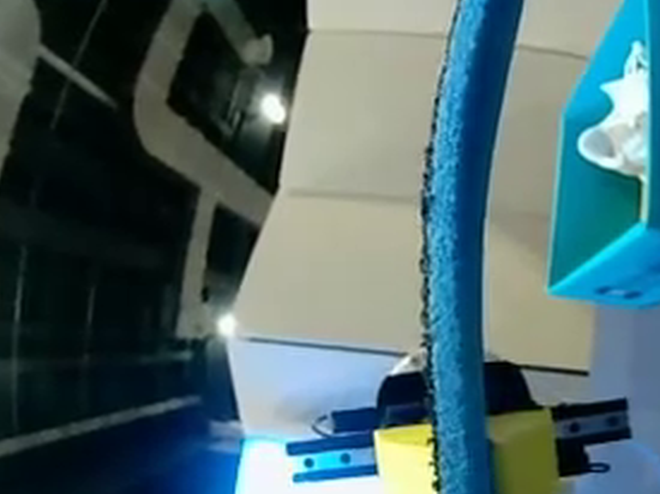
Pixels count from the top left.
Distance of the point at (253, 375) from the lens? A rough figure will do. About 2.0 metres.
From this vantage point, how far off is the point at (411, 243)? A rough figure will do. About 2.1 metres.
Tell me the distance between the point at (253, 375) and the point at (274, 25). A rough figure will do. About 4.5 metres.
